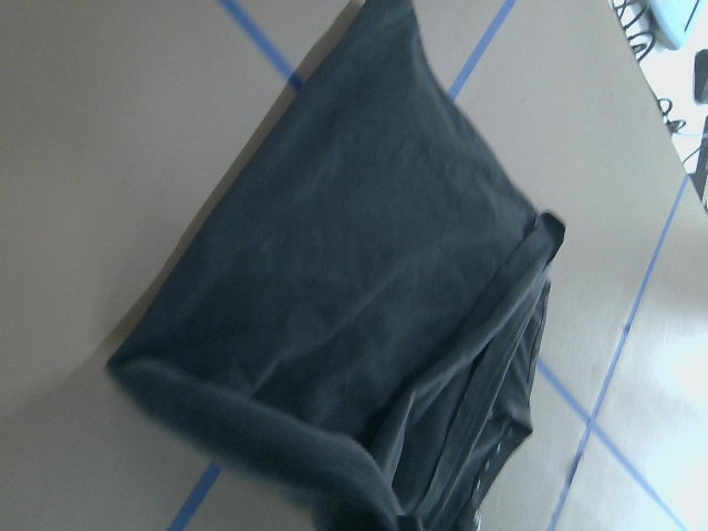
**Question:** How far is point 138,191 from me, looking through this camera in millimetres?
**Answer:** 304 mm, roughly.

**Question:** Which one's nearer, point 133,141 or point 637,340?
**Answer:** Point 133,141, it seems.

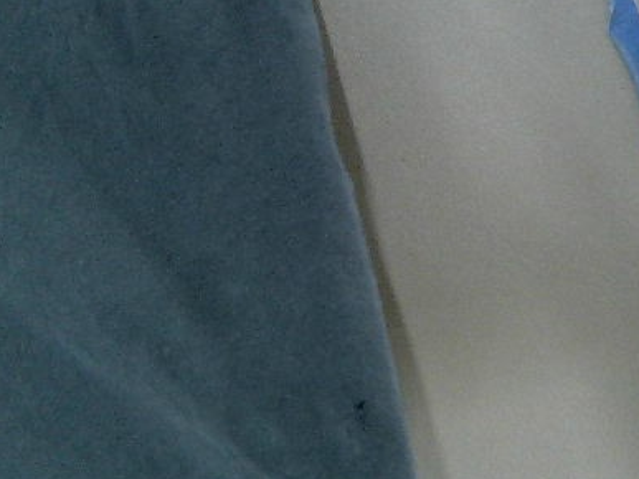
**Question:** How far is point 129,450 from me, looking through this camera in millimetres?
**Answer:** 234 mm, roughly.

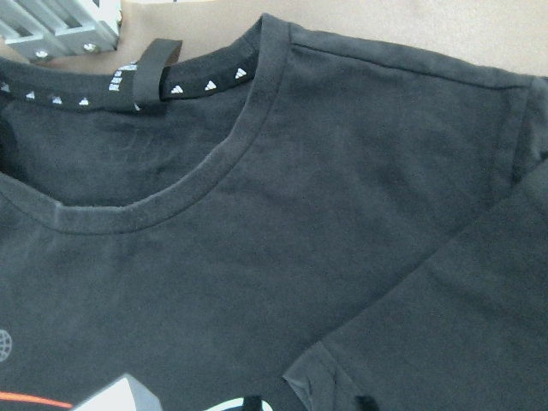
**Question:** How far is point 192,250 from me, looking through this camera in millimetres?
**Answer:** 215 mm, roughly.

